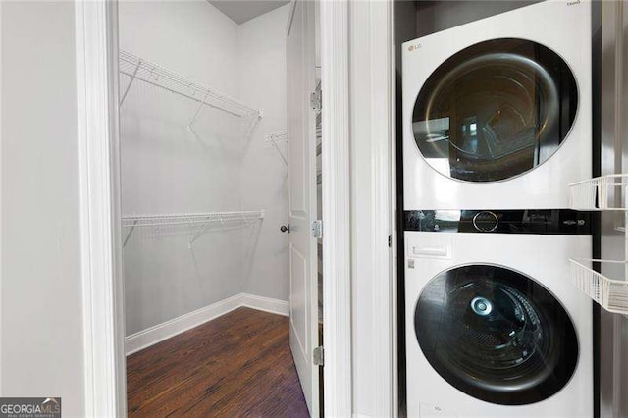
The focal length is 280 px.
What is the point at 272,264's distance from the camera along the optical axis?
2707 millimetres

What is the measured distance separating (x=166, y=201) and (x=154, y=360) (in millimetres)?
1131

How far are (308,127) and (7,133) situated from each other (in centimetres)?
101

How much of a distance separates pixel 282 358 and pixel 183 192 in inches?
59.1

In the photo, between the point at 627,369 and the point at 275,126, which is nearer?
the point at 627,369

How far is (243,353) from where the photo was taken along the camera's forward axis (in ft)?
6.49

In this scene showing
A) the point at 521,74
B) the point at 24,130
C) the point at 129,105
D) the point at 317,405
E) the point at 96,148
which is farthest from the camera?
the point at 129,105

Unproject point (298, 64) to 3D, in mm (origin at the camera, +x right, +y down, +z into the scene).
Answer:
(-86, -814, 1585)

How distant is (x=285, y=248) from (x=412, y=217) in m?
1.61

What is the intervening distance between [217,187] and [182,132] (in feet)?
1.82

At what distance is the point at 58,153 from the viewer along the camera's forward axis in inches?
29.6

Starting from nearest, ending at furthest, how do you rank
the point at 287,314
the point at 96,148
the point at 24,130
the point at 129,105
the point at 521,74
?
the point at 24,130, the point at 96,148, the point at 521,74, the point at 129,105, the point at 287,314

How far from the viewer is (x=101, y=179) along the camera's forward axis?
2.68 feet

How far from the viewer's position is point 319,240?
1.29 metres

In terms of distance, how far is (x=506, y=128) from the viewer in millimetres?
1080

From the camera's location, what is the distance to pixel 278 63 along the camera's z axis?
2.62m

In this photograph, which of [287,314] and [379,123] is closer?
[379,123]

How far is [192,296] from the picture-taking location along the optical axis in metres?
2.40

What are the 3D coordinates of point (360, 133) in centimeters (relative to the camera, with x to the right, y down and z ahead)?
(20, -32, 119)

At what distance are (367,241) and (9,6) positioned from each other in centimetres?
124

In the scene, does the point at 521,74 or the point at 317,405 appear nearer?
the point at 521,74

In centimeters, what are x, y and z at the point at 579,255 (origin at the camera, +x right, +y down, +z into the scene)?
(92, 16, 98)

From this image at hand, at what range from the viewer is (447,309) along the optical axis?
3.78 ft
